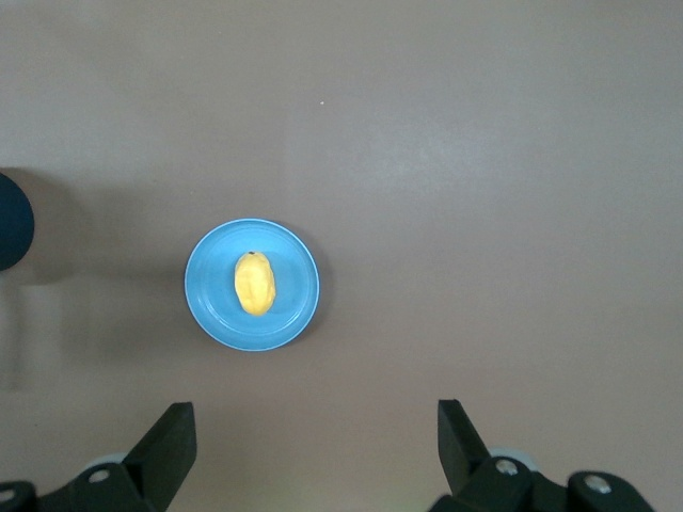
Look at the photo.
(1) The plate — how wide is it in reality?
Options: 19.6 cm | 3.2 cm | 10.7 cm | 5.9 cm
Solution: 19.6 cm
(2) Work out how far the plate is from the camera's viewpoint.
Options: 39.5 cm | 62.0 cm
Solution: 62.0 cm
